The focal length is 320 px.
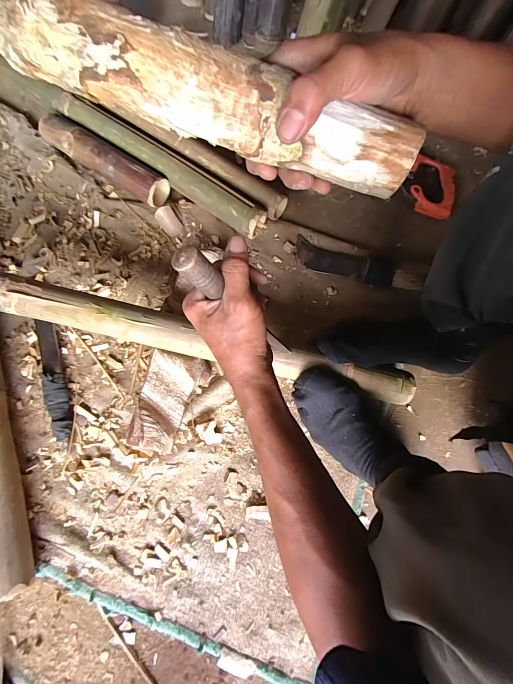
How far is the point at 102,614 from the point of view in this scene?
442 millimetres

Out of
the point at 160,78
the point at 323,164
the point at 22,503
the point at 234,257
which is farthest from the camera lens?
the point at 22,503

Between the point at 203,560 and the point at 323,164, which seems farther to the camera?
the point at 203,560

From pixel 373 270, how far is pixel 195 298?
36.2 centimetres

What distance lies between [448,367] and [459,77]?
38.4cm

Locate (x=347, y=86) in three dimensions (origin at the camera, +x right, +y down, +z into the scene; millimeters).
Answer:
(60, -170, 209)

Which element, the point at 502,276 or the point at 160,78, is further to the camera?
the point at 502,276

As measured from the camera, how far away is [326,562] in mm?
242

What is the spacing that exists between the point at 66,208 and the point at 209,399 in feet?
1.45

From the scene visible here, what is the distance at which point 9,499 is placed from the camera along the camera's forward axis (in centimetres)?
43.3

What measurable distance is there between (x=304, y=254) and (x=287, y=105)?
0.39 metres

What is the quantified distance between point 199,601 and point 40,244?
0.62 metres

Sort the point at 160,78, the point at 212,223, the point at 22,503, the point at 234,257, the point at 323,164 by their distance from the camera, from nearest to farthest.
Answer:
the point at 160,78
the point at 323,164
the point at 234,257
the point at 22,503
the point at 212,223

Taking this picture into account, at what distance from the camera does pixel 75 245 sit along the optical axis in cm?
55.9

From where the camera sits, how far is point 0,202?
1.849ft

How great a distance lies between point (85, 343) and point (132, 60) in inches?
16.68

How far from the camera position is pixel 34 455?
0.48m

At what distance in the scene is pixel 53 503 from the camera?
46.9 cm

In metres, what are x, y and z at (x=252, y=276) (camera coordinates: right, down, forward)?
(-0.005, -0.068, 0.324)

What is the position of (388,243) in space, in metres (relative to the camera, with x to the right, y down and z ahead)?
(0.245, -0.187, 0.607)

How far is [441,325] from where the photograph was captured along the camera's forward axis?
0.43 metres

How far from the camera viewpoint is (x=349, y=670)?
0.17 m
